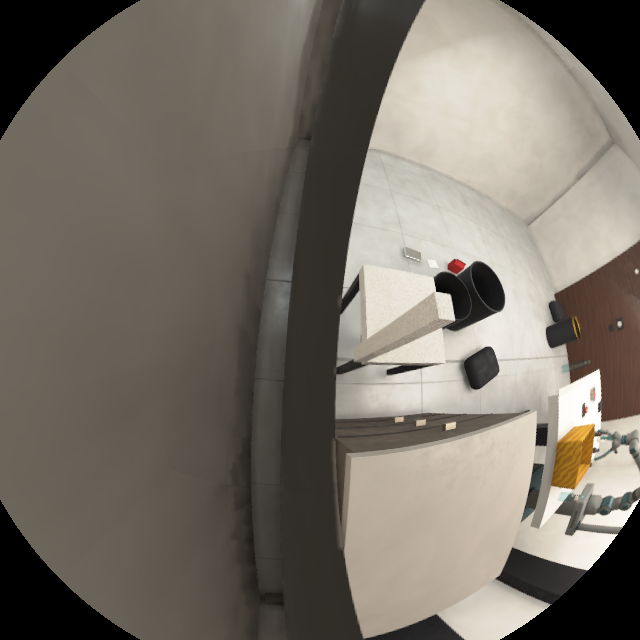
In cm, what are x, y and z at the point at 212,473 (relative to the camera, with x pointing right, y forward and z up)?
(-24.4, 37.6, -34.8)

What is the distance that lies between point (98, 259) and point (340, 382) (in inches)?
47.43

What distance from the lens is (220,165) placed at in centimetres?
30.1

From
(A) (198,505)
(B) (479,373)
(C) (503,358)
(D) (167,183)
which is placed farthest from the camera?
(C) (503,358)

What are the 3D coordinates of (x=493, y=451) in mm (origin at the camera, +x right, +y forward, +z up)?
(523, 436, -396)

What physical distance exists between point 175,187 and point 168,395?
0.864ft

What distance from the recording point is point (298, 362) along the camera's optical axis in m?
0.071

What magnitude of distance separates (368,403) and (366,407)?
0.026 m

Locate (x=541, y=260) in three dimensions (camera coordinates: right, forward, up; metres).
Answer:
(3.824, 2.342, 1.027)

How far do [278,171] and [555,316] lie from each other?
12.123 feet

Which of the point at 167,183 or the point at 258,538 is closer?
the point at 167,183

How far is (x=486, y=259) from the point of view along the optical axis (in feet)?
6.067

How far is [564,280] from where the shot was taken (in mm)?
1940

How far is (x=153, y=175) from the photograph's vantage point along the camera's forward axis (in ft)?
0.467

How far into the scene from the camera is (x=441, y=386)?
129.7 centimetres

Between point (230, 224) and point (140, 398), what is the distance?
1.345ft

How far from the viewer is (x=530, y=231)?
100.78 inches

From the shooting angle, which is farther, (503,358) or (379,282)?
(503,358)

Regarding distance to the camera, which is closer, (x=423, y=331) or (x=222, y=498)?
(x=423, y=331)

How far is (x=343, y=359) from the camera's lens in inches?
49.09

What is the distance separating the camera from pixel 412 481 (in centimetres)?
38.8

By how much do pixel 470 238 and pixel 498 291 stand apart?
3.479 ft

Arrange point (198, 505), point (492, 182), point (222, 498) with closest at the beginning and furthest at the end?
point (198, 505) < point (222, 498) < point (492, 182)
